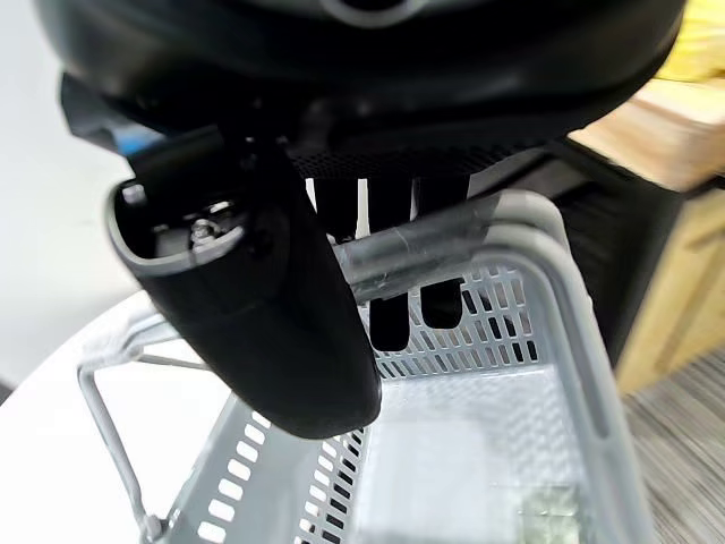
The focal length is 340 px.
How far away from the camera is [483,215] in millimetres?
95

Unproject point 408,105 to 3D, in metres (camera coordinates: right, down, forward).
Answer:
(0.008, -0.031, 0.061)

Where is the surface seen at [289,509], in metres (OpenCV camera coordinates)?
(-0.058, 0.183, 0.277)

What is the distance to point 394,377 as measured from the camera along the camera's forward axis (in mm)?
376

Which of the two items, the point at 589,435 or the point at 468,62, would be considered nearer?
the point at 468,62

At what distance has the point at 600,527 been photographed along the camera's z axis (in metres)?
0.13

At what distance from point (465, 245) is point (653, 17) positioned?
5.7 centimetres

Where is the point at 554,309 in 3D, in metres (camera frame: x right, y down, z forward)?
(0.063, 0.009, 0.111)

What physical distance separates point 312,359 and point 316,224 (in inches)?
1.09

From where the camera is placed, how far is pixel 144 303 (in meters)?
0.13

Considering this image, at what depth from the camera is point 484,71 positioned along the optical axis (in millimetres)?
57

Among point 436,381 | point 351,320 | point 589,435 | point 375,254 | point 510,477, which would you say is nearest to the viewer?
point 351,320

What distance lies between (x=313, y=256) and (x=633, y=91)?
6.7cm

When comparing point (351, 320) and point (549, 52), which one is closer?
point (549, 52)

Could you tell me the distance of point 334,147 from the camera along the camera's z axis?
6.8 centimetres

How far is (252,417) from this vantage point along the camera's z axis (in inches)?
9.98

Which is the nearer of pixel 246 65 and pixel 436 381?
pixel 246 65

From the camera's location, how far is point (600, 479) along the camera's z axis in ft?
0.43

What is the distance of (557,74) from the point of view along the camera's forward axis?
0.188 ft

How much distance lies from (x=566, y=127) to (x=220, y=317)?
74 mm

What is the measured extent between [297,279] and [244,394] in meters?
0.03

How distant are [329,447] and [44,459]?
1.523ft

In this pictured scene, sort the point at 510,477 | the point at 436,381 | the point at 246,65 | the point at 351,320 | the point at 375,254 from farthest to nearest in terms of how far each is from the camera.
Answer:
the point at 436,381 > the point at 510,477 > the point at 375,254 > the point at 351,320 > the point at 246,65
